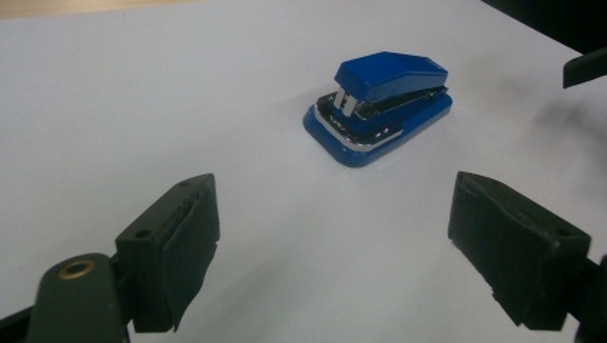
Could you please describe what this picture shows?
A blue stapler rests on a white surface, with the dark jaws of a gripper visible on either side in the foreground.
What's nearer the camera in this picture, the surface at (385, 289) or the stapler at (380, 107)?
the surface at (385, 289)
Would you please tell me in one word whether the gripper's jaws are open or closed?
Open
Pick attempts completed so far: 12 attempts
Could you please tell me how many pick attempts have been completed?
12 attempts
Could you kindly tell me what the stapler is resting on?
The stapler is resting on a white surface.
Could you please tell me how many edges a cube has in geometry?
Twelve edges
